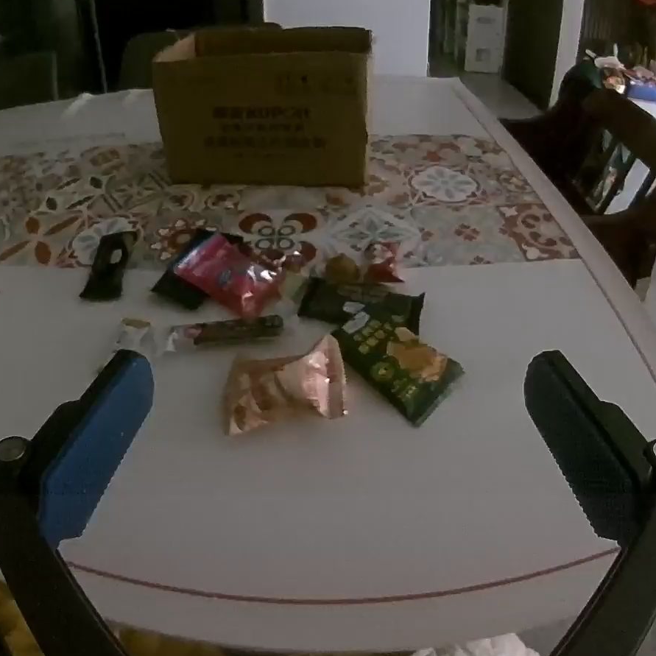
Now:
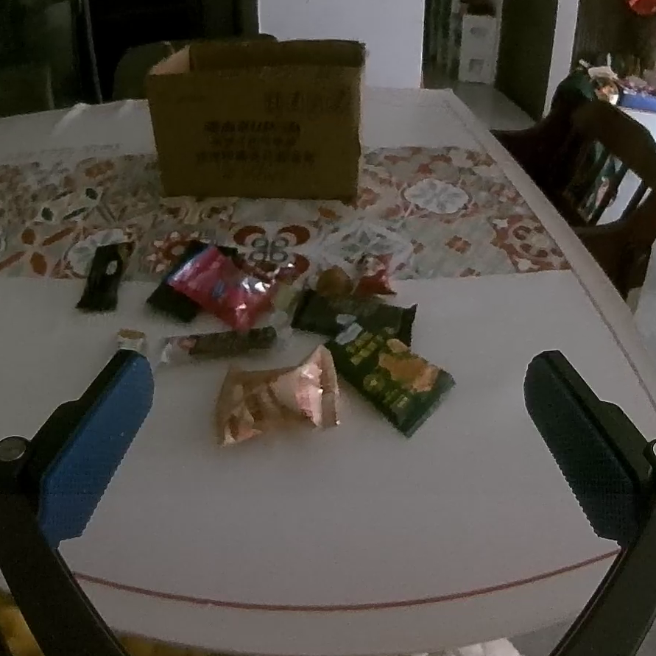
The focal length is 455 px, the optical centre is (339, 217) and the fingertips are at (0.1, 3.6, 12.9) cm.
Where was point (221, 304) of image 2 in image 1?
[227, 292]
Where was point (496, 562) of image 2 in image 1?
[506, 557]
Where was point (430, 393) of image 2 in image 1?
[439, 382]
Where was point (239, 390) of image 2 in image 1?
[246, 379]
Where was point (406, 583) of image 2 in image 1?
[414, 579]
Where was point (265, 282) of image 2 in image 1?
[271, 270]
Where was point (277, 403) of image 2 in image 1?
[283, 393]
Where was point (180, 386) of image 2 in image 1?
[187, 374]
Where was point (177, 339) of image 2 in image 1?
[183, 327]
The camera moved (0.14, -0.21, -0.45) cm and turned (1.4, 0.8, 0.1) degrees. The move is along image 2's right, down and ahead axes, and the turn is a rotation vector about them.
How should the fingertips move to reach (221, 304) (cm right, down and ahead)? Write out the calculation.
Same point in image 1: (227, 292)
Lens distortion: small
Without the rotation = (227, 292) rotated by (-1.4, -0.8, -0.1) degrees = (220, 304)
Parallax in x = 220 − 221 = -1 px, too small to triangulate
Depth by eye ≈ 33.9 cm
Right of the camera ≈ -9.1 cm
Down from the camera ≈ 6.7 cm
From the fingertips = (right, down, depth) − fingertips = (-9.1, 6.7, 33.9) − (0.1, 3.6, 12.9) = (-9.2, 3.1, 21.0) cm
If I closed now, would that point be between the fingertips? no
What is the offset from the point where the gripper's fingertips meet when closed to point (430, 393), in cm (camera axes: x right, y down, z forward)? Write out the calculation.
Same point in image 1: (439, 382)
Lens distortion: too large to triangulate
Depth by eye ≈ 27.6 cm
Right of the camera ≈ 5.9 cm
Down from the camera ≈ 11.4 cm
From the fingertips = (right, down, depth) − fingertips = (5.9, 11.4, 27.6) − (0.1, 3.6, 12.9) = (5.8, 7.8, 14.7) cm
If I closed now, would that point be between the fingertips? no
